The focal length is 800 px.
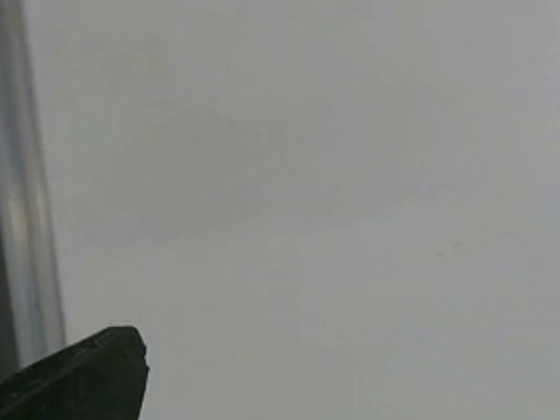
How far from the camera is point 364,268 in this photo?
0.371 metres

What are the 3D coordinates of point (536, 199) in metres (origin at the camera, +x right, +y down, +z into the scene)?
(0.115, -0.005, 0.345)

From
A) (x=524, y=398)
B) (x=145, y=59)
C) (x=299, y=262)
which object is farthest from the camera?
(x=145, y=59)

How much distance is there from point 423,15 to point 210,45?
0.107 m

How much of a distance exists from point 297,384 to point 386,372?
44mm

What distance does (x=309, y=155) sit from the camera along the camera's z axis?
38.4 cm

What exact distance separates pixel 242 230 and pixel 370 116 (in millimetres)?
83

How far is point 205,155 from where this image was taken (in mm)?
403

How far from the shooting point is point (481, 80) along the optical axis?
35.7 cm

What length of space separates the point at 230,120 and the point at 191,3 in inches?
2.47

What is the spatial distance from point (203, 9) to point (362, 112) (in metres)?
0.097

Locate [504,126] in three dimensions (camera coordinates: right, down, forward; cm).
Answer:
(10.2, -3.8, 35.2)

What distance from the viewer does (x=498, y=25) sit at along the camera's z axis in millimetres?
356

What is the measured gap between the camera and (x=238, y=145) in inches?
15.64

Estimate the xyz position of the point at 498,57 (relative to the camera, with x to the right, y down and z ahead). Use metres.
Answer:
(0.099, -0.069, 0.355)

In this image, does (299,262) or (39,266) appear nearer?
(299,262)

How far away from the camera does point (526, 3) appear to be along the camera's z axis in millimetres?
352

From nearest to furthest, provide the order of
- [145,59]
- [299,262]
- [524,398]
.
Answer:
[524,398] < [299,262] < [145,59]

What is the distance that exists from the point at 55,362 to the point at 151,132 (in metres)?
0.295

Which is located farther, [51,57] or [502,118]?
[51,57]

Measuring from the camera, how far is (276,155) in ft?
1.279

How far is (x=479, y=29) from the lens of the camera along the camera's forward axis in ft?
1.177

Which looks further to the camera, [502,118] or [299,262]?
[299,262]
